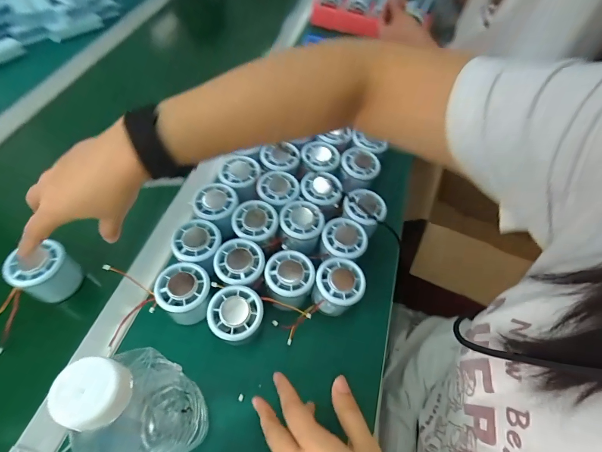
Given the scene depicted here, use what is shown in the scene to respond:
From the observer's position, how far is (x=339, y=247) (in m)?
0.414

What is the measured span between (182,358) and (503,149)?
1.198 ft

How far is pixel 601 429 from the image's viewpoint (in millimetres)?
178

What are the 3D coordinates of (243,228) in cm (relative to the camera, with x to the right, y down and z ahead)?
(-7.1, 0.3, 41.3)

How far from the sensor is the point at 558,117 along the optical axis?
0.200 meters

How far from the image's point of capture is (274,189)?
0.453 metres

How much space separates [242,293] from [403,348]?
32.8 cm

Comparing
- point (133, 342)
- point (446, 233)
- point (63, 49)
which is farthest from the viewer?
point (63, 49)

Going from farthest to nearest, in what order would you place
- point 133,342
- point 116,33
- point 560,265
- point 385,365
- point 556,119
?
point 116,33 → point 385,365 → point 133,342 → point 560,265 → point 556,119

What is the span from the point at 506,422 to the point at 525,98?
0.219 m

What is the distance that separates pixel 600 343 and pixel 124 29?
0.998 meters

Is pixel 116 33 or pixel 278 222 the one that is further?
pixel 116 33

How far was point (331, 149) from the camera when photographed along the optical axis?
49.4cm

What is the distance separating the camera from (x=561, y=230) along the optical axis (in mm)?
236

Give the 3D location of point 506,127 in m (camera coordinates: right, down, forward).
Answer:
(0.132, -0.063, 0.214)

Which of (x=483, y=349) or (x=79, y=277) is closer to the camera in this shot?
(x=483, y=349)

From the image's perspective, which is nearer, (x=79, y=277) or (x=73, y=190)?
(x=73, y=190)

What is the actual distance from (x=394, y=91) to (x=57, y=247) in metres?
0.398

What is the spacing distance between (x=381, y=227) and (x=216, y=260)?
220 millimetres

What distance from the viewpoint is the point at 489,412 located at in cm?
25.4

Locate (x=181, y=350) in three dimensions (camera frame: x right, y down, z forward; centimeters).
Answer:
(-13.6, 14.1, 37.8)

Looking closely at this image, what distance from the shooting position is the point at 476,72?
0.228 m

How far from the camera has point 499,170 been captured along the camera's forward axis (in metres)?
0.240
